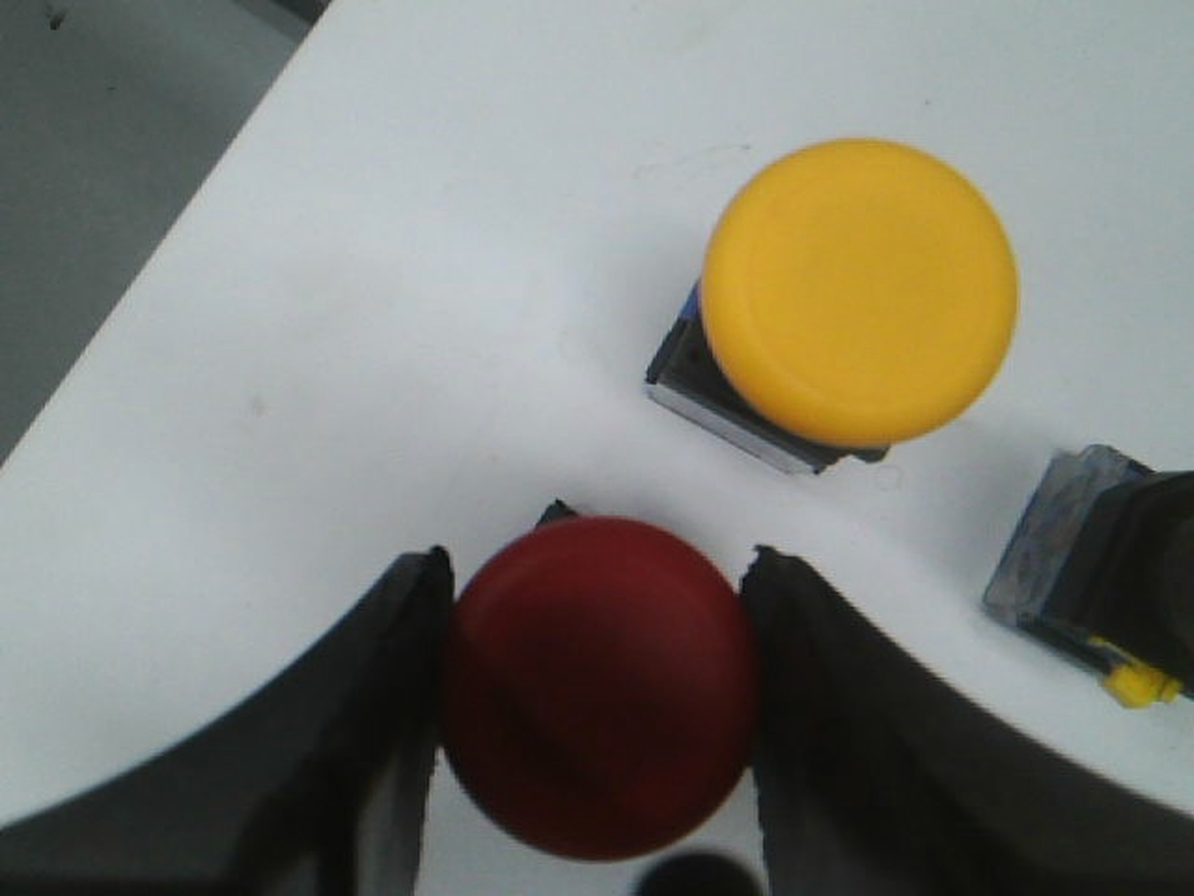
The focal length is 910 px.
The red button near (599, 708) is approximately 1.5 in in width.
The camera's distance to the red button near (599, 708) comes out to 4.1 in.
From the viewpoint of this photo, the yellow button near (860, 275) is 4.4 in away.
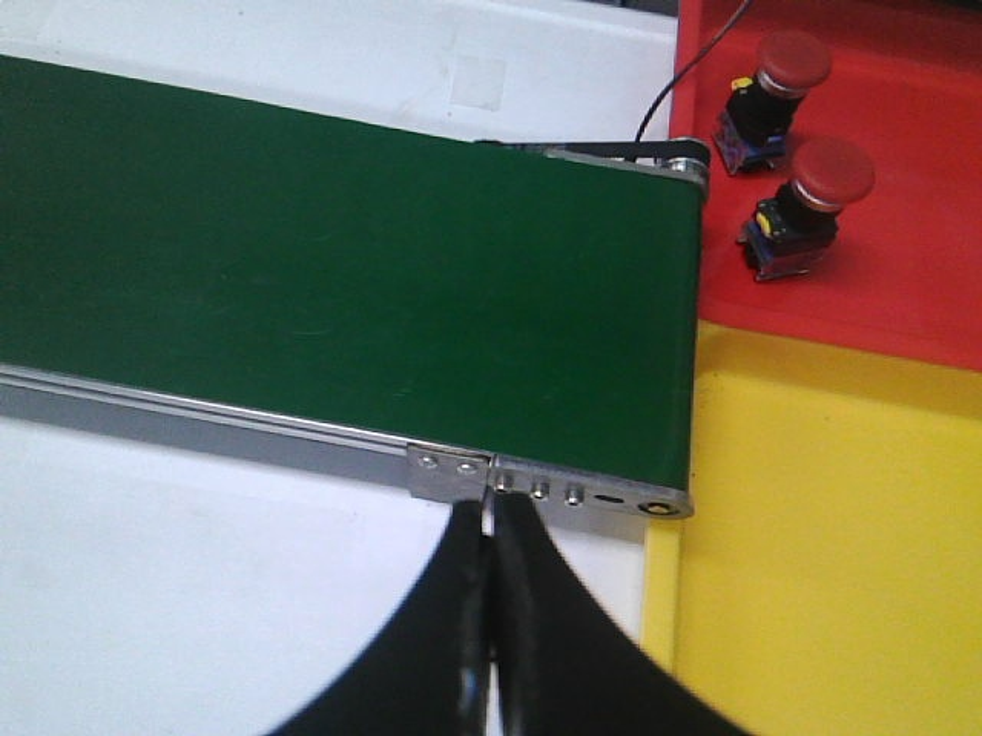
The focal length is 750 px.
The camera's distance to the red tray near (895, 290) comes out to 16.6 in.
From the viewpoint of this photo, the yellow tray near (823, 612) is 13.4 in away.
